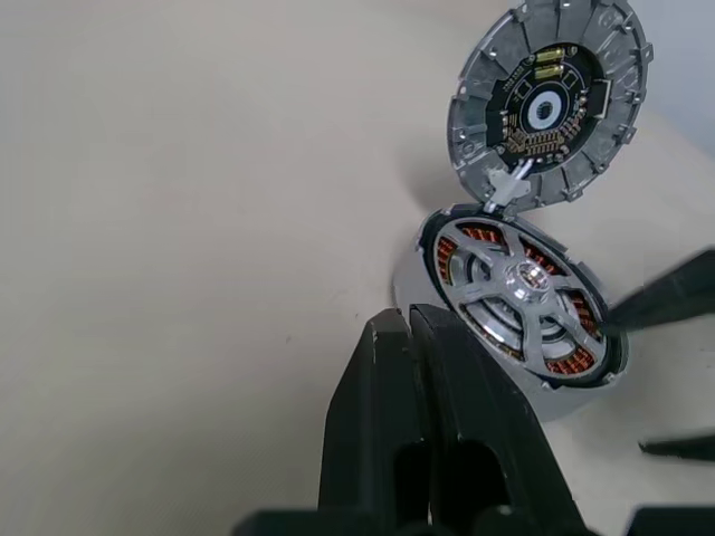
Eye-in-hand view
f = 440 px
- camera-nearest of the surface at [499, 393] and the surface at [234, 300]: The surface at [499, 393]
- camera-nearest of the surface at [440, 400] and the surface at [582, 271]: The surface at [440, 400]
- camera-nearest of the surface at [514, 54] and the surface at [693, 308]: The surface at [693, 308]
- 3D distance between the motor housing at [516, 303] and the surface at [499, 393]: 10.5 cm
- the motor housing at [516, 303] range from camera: 16.7 cm
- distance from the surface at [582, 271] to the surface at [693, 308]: 4.8 cm
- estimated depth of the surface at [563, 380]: 15.2 cm
